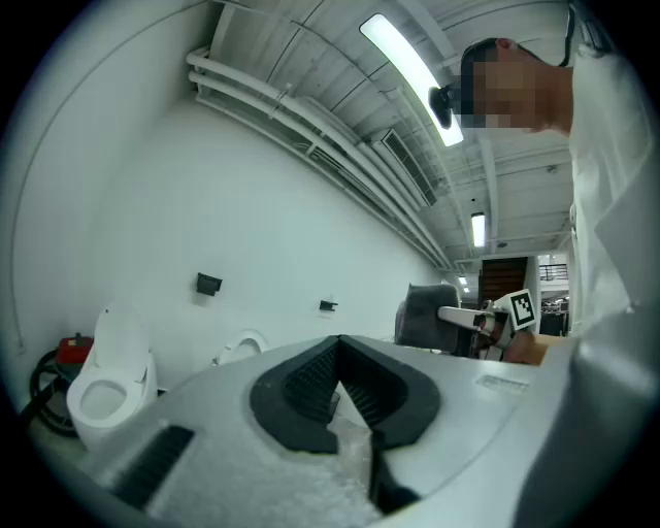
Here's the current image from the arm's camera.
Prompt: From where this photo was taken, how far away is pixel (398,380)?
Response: 57 millimetres

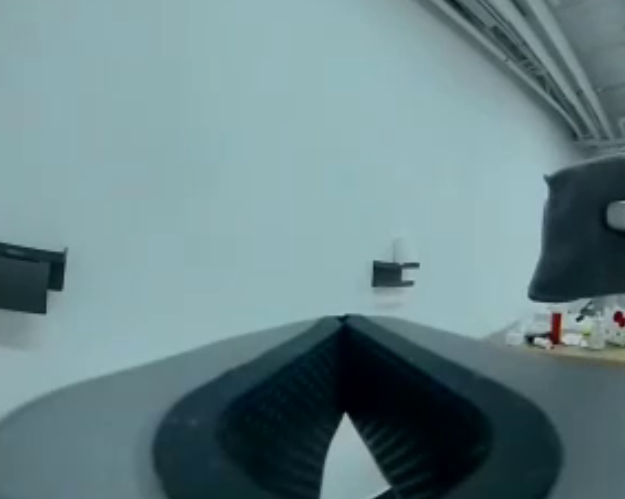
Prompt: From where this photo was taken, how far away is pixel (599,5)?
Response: 1480 millimetres

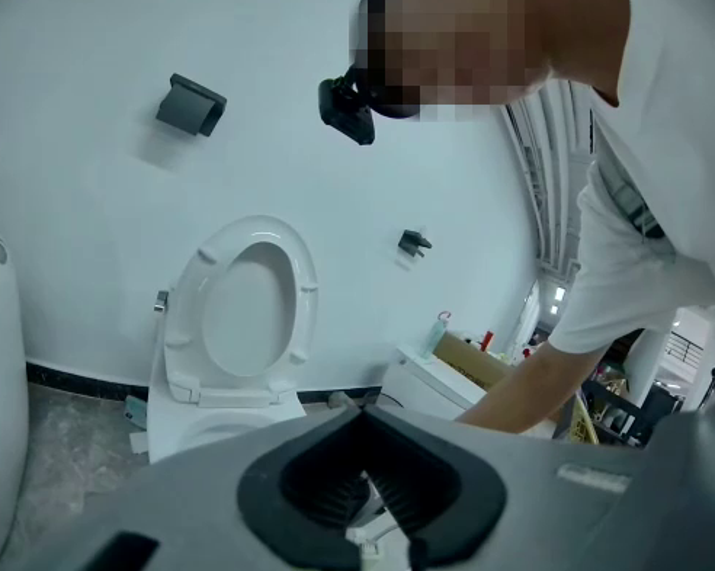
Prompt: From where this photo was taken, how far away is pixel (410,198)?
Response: 1134 millimetres

